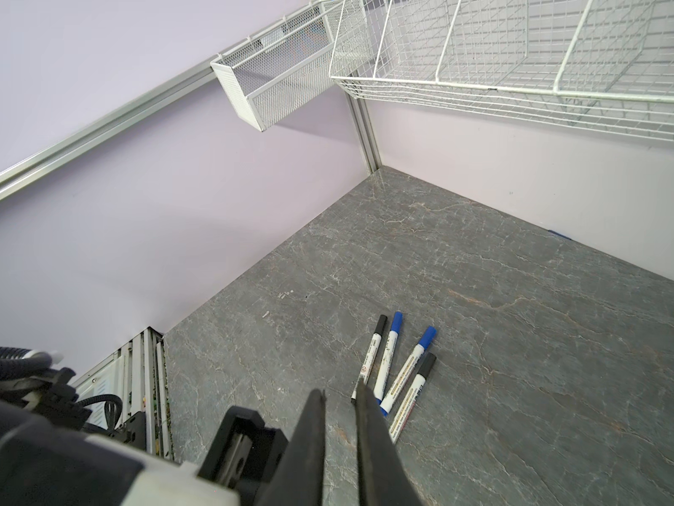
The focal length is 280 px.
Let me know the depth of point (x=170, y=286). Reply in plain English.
From the viewpoint of this photo, point (x=170, y=286) is 26.5 inches away.
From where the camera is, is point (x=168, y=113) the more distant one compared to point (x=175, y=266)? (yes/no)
No.
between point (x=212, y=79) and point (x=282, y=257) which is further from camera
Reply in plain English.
Looking at point (x=212, y=79) and point (x=282, y=257), the one further back is point (x=282, y=257).
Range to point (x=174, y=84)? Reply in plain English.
The camera depth at point (x=174, y=84) is 20.0 inches.
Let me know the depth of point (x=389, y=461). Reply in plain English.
The camera sees point (x=389, y=461) at a depth of 2.6 inches.
